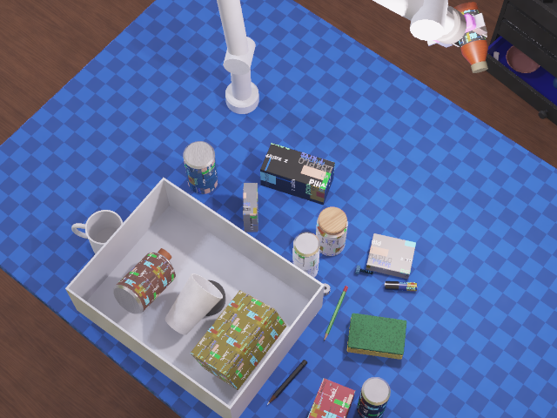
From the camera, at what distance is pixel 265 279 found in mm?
2002

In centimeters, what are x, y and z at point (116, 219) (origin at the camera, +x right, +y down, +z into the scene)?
(-33.5, 2.1, 200.4)

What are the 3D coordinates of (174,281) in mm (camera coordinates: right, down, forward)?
(-215, 150, 2001)

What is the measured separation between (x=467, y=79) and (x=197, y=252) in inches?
54.37

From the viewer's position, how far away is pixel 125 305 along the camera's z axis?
6.189 ft

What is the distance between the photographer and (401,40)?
10.267 feet

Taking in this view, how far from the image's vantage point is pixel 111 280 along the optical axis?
200.2 cm

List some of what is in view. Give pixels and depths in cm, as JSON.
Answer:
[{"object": "can", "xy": [200, 167], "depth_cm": 198.6}, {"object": "pencil", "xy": [288, 380], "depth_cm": 190.1}]

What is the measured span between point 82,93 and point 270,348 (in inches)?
29.24

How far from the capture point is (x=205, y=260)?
202.2 cm

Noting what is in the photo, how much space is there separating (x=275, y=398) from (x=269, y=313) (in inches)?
7.03

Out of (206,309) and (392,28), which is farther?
(392,28)

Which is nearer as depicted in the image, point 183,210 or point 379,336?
point 379,336

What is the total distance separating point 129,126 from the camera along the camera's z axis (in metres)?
2.169

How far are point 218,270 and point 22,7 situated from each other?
1591 mm

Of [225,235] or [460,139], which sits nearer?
[225,235]

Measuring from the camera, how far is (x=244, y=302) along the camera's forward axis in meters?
1.878

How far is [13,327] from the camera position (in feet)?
8.870
